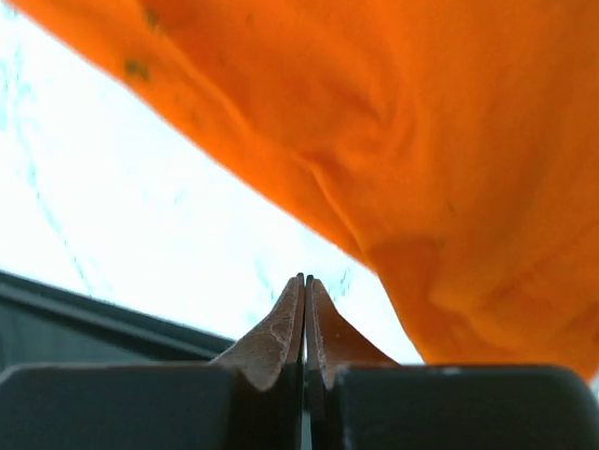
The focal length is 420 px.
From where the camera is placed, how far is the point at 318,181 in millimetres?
168

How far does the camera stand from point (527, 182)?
0.453 feet

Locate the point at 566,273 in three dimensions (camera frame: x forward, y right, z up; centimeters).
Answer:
(14.0, 9.1, -1.6)

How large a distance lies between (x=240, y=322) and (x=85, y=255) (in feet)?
0.37

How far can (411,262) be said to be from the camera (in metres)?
0.16

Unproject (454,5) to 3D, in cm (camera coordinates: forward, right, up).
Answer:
(12.7, 4.7, 6.7)

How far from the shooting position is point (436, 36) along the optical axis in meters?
0.13

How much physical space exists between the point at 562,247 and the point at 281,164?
4.19 inches

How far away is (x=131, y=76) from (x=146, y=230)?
81mm

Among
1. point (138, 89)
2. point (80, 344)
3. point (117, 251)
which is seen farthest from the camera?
point (80, 344)

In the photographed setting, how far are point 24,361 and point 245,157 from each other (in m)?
0.30

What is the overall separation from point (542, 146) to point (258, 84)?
103 mm

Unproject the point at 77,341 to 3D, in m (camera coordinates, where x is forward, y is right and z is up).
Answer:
(0.303, -0.159, -0.083)

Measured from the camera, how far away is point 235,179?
0.629 ft

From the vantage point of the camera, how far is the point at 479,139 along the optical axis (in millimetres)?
139

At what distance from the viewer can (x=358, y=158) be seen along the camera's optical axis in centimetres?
15.8

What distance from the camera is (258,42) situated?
0.16 m

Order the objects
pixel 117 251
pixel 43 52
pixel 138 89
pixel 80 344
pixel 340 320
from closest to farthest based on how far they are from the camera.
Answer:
pixel 340 320 < pixel 138 89 < pixel 43 52 < pixel 117 251 < pixel 80 344

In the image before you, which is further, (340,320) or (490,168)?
(490,168)

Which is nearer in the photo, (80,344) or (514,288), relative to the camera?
(514,288)

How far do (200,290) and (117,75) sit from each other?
113 mm

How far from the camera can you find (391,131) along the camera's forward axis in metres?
0.15

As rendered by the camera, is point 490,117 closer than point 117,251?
Yes
